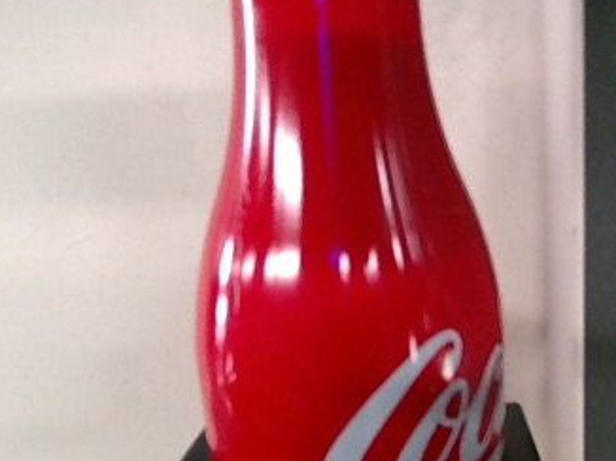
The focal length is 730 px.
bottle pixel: column 342, row 282
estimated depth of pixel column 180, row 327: 23.1 centimeters.
